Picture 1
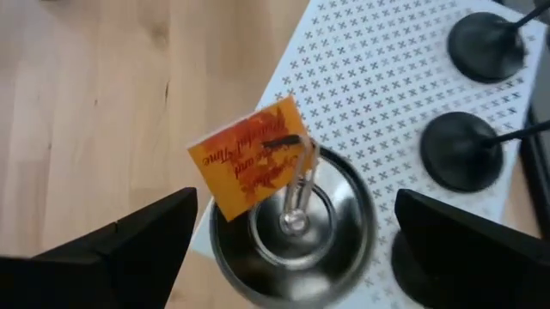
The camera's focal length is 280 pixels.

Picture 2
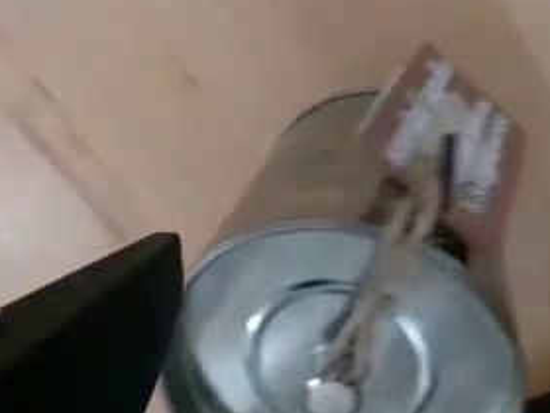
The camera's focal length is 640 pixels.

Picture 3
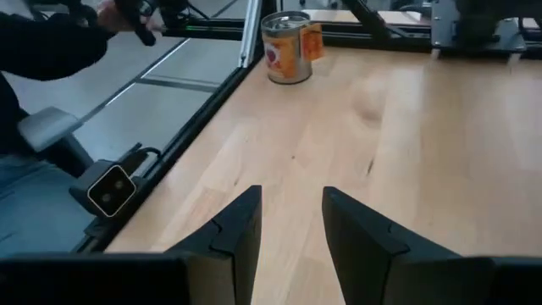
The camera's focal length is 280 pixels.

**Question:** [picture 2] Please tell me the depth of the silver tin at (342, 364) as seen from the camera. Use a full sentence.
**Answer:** The distance from the camera to the silver tin at (342, 364) is 127 millimetres.

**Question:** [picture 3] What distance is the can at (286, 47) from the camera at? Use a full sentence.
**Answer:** The can at (286, 47) sits 402 millimetres from the camera.

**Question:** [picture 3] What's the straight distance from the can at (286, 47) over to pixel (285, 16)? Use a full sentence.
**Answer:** From the can at (286, 47) to pixel (285, 16) it is 57 millimetres.

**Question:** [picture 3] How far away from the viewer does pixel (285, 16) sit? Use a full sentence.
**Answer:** The distance from the camera to pixel (285, 16) is 420 millimetres.

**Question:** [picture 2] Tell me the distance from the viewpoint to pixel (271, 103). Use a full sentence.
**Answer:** Looking through the camera, pixel (271, 103) is about 201 millimetres away.

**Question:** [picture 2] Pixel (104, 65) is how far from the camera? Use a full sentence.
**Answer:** Measured from the camera, pixel (104, 65) is 210 millimetres away.

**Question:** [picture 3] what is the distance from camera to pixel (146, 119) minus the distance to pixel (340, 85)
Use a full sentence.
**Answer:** The camera's distance to pixel (146, 119) is greater than its distance to pixel (340, 85) by 1375 millimetres.

